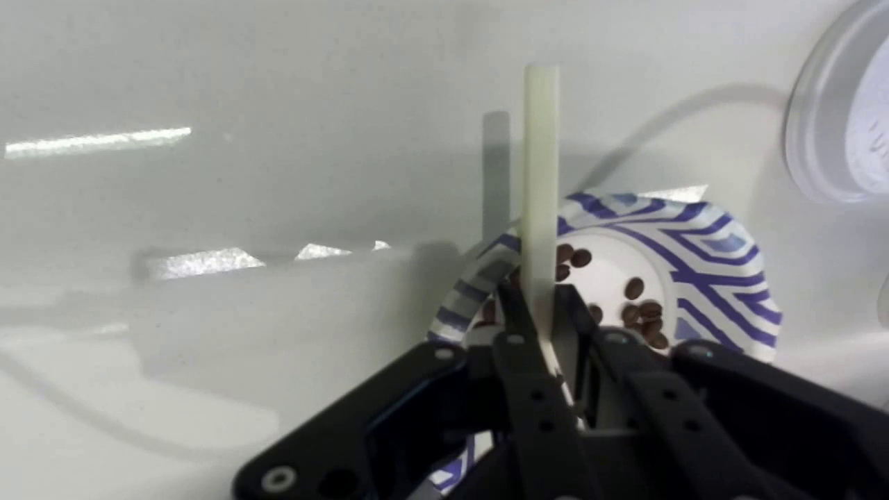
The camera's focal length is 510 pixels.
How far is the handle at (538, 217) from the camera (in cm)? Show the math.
Real size ≈ 1.1 cm
Edges: (521, 217), (556, 218)
Size in pixels = √((556 − 521)² + (218 − 217)²) = 35 px
Depth = focal length × real size / size in pixels = 510 × 1.1 / 35 = 16.0 cm
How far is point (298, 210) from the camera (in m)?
0.168
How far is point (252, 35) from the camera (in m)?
0.146
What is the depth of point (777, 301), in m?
0.253
